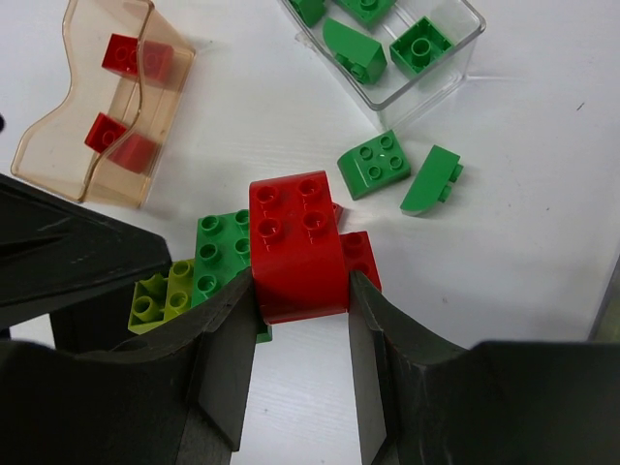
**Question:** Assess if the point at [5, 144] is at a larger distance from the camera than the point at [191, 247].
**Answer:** yes

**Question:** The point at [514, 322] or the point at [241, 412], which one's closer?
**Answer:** the point at [241, 412]

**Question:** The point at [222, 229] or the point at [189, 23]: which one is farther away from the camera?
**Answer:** the point at [189, 23]

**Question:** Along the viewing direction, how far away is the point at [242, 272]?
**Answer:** 13.8 cm

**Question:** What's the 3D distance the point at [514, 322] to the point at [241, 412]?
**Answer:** 21.2 cm

